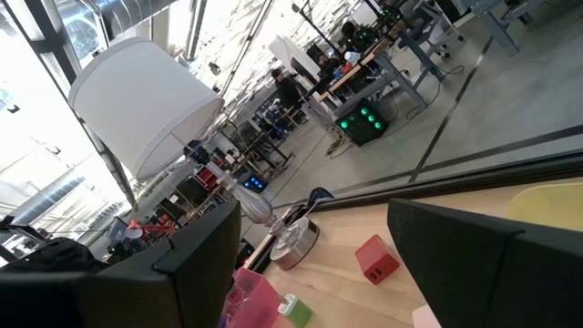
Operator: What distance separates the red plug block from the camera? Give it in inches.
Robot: Around 15.5 inches.
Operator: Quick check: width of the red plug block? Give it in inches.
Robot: Around 1.8 inches across.
